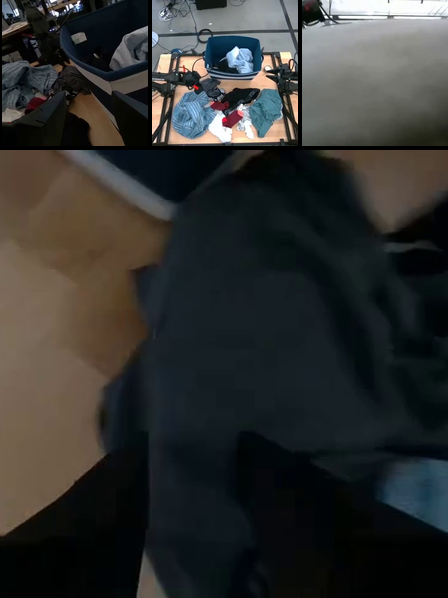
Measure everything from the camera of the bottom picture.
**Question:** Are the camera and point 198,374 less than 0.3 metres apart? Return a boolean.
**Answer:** True

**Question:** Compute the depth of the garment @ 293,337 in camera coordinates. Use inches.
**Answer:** 6.8 inches.

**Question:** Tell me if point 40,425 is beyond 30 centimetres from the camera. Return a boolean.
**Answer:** False

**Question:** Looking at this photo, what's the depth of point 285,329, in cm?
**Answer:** 17.2 centimetres.

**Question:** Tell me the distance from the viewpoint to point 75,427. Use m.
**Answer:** 0.175 metres.

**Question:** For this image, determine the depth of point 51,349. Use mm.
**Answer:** 179 millimetres.

